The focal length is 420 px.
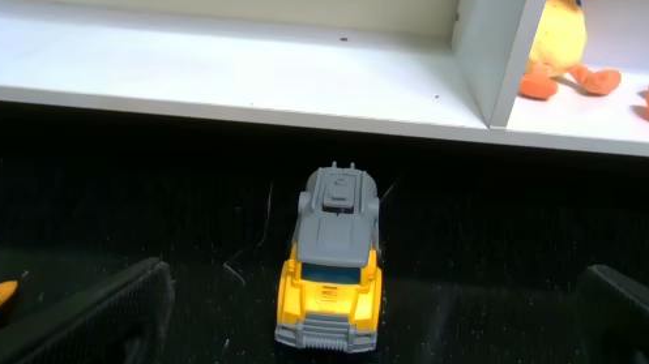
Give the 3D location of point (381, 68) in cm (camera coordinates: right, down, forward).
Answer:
(5.1, -10.0, 36.4)

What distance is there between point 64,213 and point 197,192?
0.322ft

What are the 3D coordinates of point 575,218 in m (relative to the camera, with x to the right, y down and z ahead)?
(0.220, 0.032, 0.359)

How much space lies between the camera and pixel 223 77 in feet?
1.086

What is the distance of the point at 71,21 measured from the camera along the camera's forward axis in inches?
16.55

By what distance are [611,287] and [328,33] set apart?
0.395 metres

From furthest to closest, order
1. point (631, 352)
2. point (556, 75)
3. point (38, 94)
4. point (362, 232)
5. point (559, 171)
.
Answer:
point (559, 171)
point (556, 75)
point (38, 94)
point (362, 232)
point (631, 352)

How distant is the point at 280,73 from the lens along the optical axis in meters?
0.344

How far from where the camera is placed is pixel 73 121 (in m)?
0.446

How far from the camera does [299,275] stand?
22.8 cm

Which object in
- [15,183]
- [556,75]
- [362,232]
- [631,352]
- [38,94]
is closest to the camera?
[631,352]

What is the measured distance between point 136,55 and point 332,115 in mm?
187

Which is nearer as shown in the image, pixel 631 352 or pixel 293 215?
pixel 631 352

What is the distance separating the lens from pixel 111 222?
330 millimetres

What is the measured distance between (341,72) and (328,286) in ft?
0.634

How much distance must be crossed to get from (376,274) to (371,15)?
30.8cm

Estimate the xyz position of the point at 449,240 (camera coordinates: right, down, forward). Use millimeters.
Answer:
(99, 46, 331)

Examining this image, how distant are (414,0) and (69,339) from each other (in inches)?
17.19

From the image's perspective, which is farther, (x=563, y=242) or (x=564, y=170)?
(x=564, y=170)

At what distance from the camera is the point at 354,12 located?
439mm

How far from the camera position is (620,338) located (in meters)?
0.080

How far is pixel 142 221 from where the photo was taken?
333mm

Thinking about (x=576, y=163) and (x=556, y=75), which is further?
(x=576, y=163)
